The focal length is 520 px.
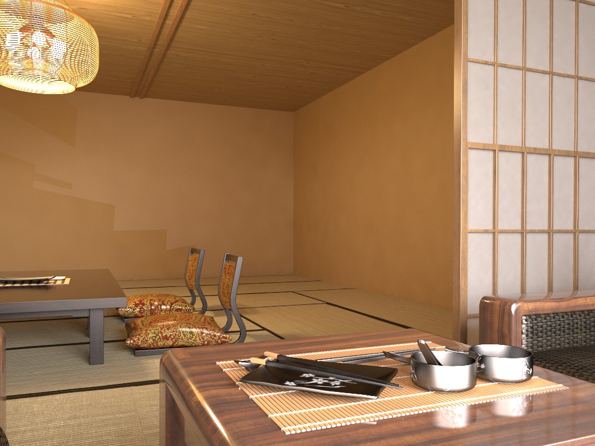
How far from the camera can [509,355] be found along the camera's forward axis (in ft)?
2.47

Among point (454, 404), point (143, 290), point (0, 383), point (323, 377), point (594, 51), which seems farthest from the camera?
point (143, 290)

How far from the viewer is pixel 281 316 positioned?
417cm

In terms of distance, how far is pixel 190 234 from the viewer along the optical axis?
732 cm

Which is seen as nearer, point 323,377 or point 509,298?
point 323,377

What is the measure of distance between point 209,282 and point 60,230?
203 centimetres

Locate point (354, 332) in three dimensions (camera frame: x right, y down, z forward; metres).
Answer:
(0.39, 0.68, 3.53)

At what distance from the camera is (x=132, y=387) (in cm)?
230

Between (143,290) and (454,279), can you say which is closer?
(454,279)

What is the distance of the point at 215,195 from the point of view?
7453 mm

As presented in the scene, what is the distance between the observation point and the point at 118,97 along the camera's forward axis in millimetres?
6927

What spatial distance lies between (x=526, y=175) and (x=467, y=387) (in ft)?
4.68

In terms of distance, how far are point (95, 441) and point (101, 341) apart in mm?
1035

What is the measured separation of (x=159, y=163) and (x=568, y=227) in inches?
212

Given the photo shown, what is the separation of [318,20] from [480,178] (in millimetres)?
2198

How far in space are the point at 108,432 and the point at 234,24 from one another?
3.71m

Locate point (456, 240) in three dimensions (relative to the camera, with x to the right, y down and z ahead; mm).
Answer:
(547, 25, 1768)

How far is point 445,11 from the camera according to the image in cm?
423

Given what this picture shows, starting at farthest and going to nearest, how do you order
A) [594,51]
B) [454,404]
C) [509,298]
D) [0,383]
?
[594,51], [509,298], [0,383], [454,404]

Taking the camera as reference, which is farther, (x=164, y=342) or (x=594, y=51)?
(x=594, y=51)

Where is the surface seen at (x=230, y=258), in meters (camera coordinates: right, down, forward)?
(-0.44, 0.17, 3.35)

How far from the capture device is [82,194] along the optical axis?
677 cm

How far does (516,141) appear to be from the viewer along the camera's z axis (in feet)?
11.2
